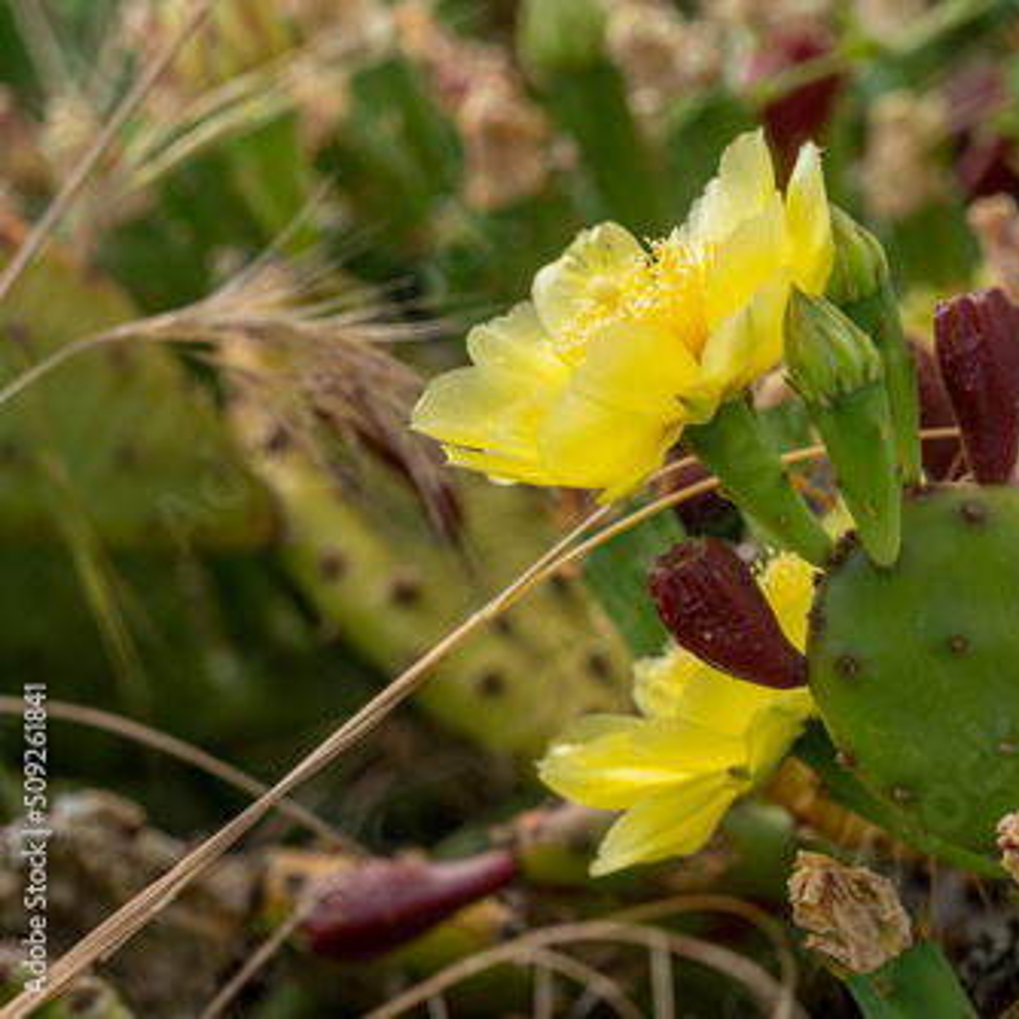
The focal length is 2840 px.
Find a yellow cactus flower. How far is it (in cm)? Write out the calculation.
Position in the image: (639, 334)
Opposite edges: (459, 465), (825, 193)
Span in pixels = sqrt((825 - 459)^2 + (465 - 193)^2) = 456 px
True span: about 6.3 cm
Distance from the camera = focal length * true span / span in pixels = 2840 * 6.3 / 456 = 39.2 cm
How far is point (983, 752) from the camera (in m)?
0.402
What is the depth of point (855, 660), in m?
0.395
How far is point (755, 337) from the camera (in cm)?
37.8
